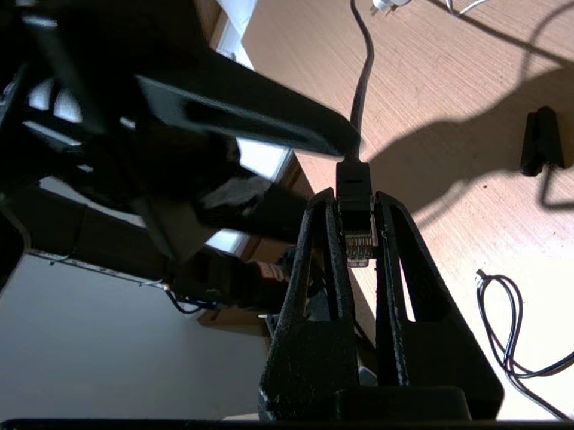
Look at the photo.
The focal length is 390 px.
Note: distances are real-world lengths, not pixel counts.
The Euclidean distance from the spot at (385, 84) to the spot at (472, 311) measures 327 millimeters.
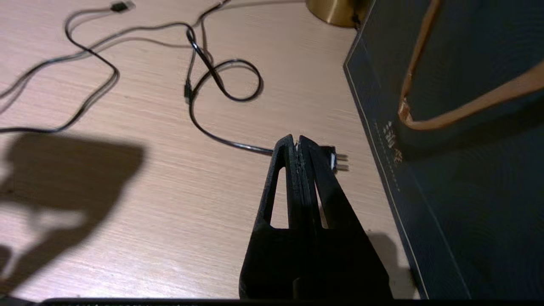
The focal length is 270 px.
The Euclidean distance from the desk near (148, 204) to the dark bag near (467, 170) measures 277 millimeters.
